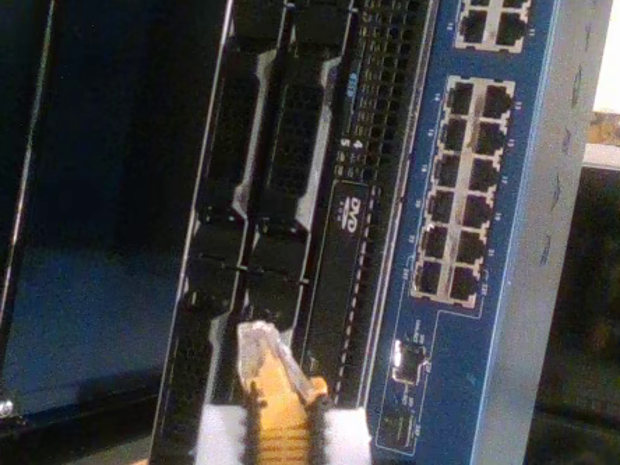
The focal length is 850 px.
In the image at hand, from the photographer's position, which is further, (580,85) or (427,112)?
(580,85)

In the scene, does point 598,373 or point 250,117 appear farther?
point 598,373

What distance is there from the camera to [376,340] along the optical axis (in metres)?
0.336

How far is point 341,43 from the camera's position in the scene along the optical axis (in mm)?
333

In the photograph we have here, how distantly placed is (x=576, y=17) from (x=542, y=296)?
14.7 centimetres

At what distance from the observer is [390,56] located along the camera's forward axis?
33.0 centimetres

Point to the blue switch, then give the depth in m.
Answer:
(534,259), 0.383 m

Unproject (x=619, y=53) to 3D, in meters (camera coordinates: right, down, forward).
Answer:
(0.323, -0.187, 0.904)

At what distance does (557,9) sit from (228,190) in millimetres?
143

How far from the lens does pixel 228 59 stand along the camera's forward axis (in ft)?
1.141

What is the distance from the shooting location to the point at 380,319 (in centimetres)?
33.7

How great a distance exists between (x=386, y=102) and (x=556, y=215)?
5.49 inches

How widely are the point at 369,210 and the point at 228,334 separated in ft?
0.249

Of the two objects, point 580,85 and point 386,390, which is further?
point 580,85

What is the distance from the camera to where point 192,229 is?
35.1 cm

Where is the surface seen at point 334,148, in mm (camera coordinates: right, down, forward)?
(10, -33, 335)

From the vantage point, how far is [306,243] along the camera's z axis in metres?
0.337

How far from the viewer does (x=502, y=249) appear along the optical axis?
12.73 inches
